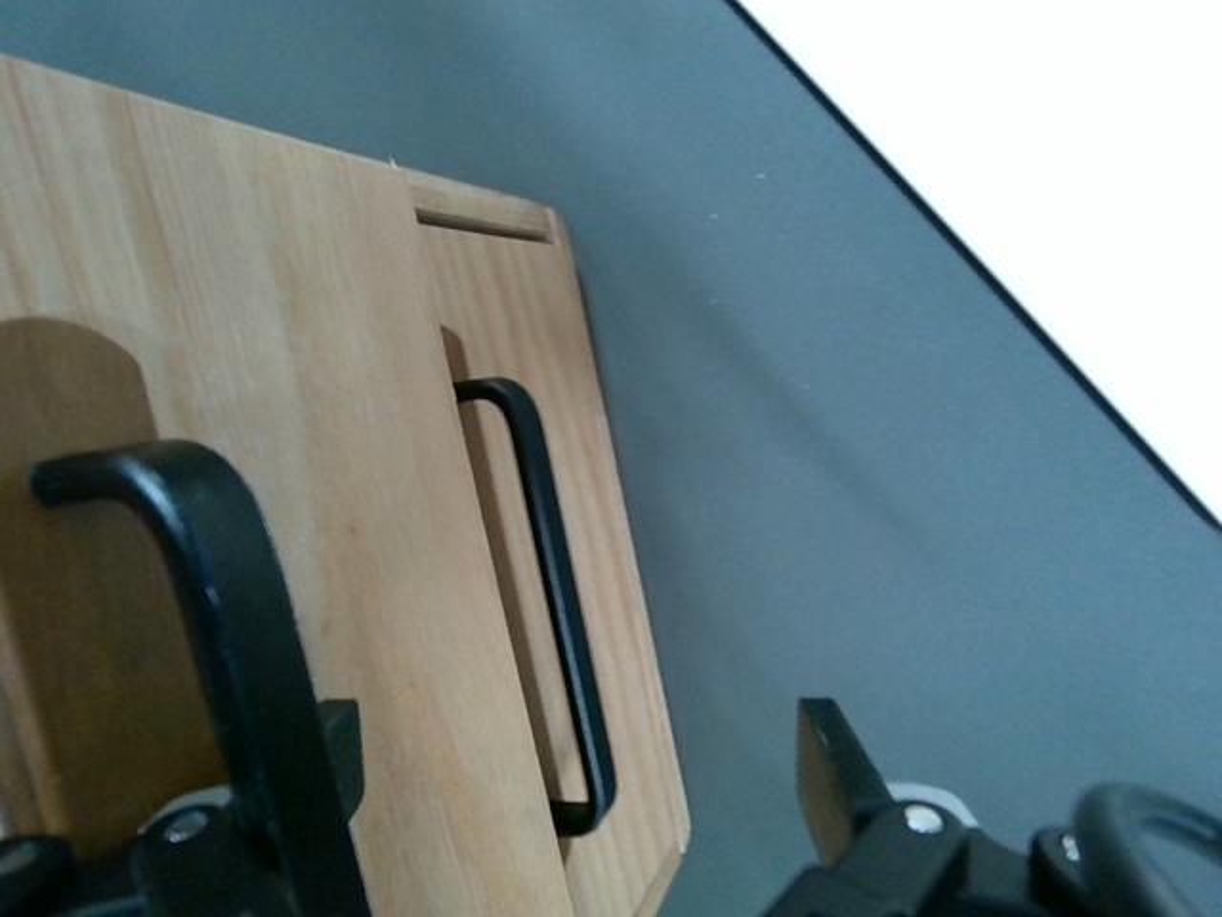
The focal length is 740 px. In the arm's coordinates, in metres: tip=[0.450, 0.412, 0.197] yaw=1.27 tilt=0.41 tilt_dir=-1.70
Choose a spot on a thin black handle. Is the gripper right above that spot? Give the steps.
Thin black handle: pixel (575, 820)
Where the gripper would land: (783, 484)
Offset right in the picture: about -0.047 m
Offset up in the picture: about -0.101 m
Picture right, in the arm's axes = (cos(yaw), sin(yaw)) = (cos(1.27), sin(1.27)) = (0.296, 0.955)
Picture up, in the arm's axes = (-sin(yaw), cos(yaw)) = (-0.955, 0.296)
Move = offset right * picture right + offset up * picture up = -0.047 * (0.296, 0.955) + (-0.101) * (-0.955, 0.296) = (0.083, -0.075) m
Goal = tip + move = (0.450, 0.412) + (0.083, -0.075) = (0.533, 0.337) m
Distance to move = sqrt(0.083^2 + (-0.075)^2) = 0.112 m
Lined up (within 0.02 m)? 0.112 >= 0.02, so no
